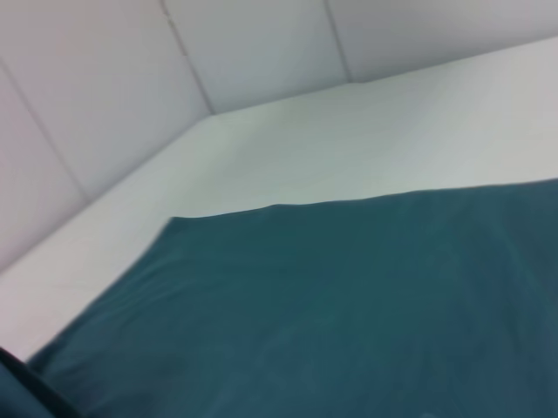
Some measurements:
greater camera distance (point (x=527, y=174), point (x=309, y=353)):
point (x=527, y=174)
foreground pick, point (x=300, y=65) vs point (x=311, y=209):
point (x=311, y=209)
point (x=494, y=50) compared to point (x=112, y=278), nearer:
point (x=112, y=278)
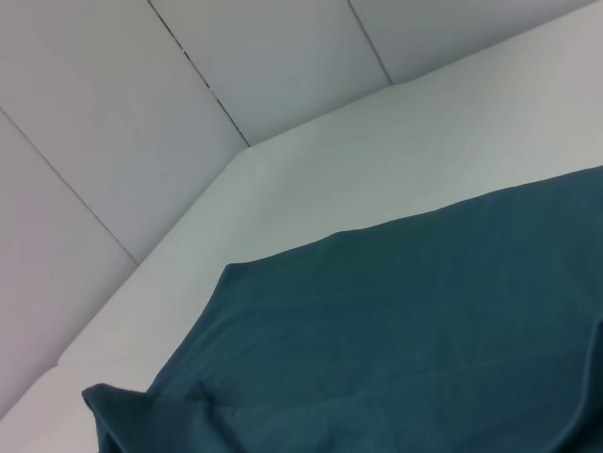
greater camera distance (point (x=540, y=336), point (x=265, y=25)):
point (x=265, y=25)
foreground pick, point (x=441, y=208) vs point (x=205, y=187):
point (x=441, y=208)
point (x=44, y=198) compared to point (x=515, y=304), nearer:
point (x=515, y=304)
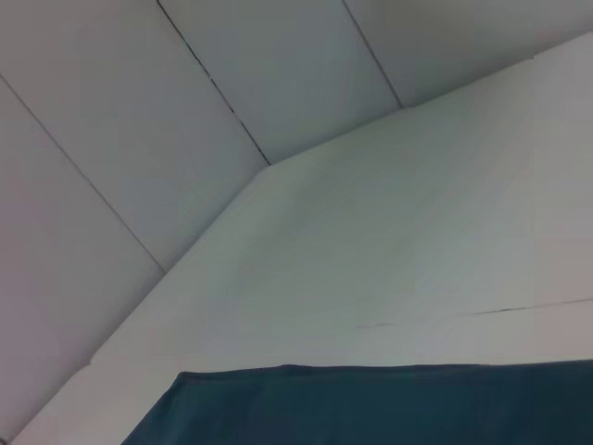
greater camera distance (point (x=448, y=145), point (x=518, y=287)):
point (x=448, y=145)
foreground pick, point (x=445, y=116) vs point (x=270, y=420):
point (x=270, y=420)
point (x=526, y=32) compared to point (x=577, y=149), nearer:
point (x=577, y=149)
